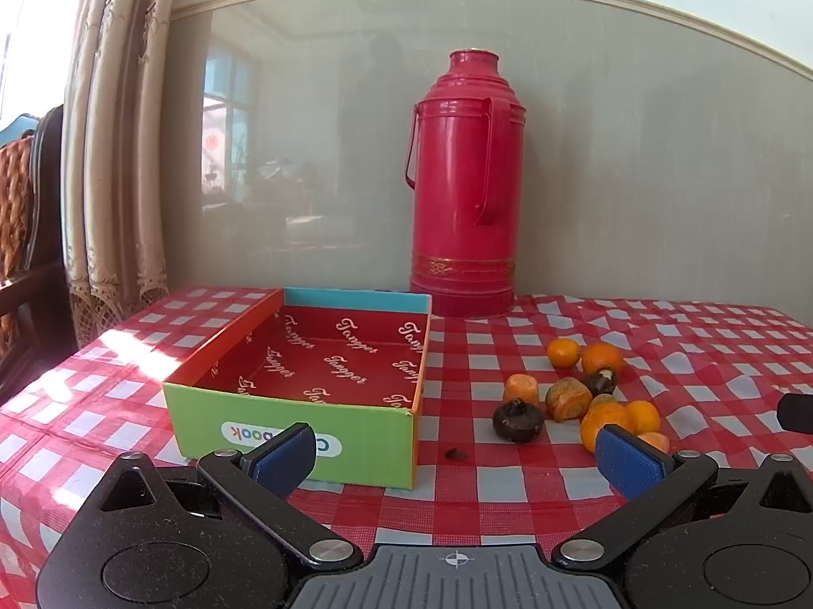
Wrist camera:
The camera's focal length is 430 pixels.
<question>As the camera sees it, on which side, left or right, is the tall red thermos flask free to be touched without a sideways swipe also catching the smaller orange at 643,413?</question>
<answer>left</answer>
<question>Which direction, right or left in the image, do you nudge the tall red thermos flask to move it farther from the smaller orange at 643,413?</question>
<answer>left</answer>
